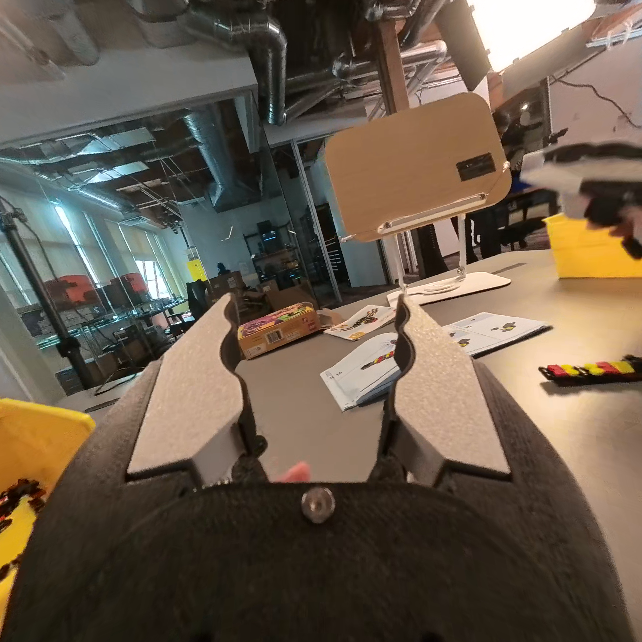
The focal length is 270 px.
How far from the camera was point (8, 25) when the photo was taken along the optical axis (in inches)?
65.81

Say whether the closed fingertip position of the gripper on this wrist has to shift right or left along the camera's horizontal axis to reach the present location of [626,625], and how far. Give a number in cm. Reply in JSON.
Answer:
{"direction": "right", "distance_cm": 4.6}

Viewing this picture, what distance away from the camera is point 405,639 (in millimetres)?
37

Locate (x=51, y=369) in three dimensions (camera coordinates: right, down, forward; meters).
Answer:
(-2.709, 0.492, 2.706)

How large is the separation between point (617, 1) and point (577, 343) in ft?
2.89

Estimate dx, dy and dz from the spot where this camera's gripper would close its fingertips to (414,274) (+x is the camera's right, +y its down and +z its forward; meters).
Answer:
(1.618, -0.790, 4.529)

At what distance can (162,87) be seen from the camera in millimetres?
2294

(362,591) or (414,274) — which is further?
(414,274)

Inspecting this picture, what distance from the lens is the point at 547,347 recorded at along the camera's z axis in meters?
0.28

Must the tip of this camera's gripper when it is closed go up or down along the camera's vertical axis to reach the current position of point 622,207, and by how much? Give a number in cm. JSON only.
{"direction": "up", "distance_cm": 8.8}

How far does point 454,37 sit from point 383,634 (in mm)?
1081

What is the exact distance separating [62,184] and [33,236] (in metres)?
0.84

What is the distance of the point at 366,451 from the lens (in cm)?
21.5

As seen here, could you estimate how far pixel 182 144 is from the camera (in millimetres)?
3805

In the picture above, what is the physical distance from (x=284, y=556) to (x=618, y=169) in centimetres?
37.4

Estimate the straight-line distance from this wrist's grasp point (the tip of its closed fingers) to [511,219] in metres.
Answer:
3.34

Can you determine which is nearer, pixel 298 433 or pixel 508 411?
pixel 508 411

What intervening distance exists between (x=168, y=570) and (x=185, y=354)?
60 mm

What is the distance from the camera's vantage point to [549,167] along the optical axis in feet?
0.90

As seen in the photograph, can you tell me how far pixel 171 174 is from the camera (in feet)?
15.71

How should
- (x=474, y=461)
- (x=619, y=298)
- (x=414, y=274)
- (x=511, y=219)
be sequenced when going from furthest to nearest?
(x=414, y=274)
(x=511, y=219)
(x=619, y=298)
(x=474, y=461)

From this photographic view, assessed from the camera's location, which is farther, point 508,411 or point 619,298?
point 619,298

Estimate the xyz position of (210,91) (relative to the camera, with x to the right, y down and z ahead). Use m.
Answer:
(-0.968, -2.014, 2.366)

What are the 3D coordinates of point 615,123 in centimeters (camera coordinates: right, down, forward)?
(445.0, -299.3, 407.6)

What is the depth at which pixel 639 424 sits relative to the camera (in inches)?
6.73

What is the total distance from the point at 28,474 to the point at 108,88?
125.10 inches

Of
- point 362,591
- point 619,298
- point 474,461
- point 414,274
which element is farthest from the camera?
point 414,274
